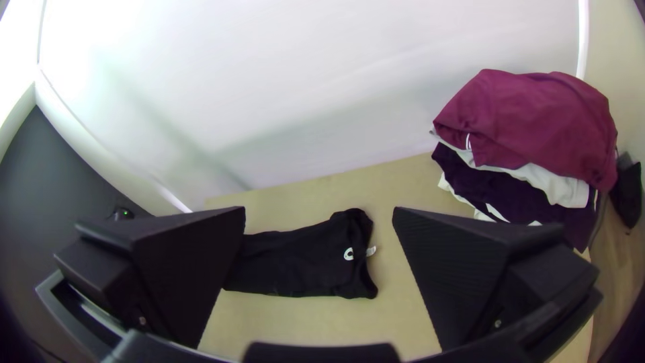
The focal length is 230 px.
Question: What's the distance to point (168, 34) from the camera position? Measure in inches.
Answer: 16.9 in.

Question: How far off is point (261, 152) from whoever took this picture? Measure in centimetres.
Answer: 75.2 cm.

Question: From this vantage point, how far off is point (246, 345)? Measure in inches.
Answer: 16.3 in.

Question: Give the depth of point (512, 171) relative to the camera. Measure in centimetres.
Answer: 23.3 cm.

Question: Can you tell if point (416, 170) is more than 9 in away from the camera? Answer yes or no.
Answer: Yes.

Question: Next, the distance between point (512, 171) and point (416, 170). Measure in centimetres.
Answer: 29.0 cm.

